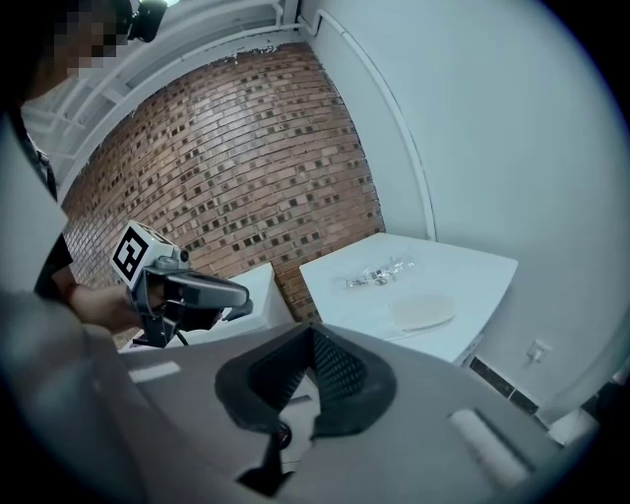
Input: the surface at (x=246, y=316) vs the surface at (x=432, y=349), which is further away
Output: surface at (x=246, y=316)
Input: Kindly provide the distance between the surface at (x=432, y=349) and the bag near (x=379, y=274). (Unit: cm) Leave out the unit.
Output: 34.4
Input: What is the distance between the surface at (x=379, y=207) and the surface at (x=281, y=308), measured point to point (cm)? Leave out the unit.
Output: 93.0
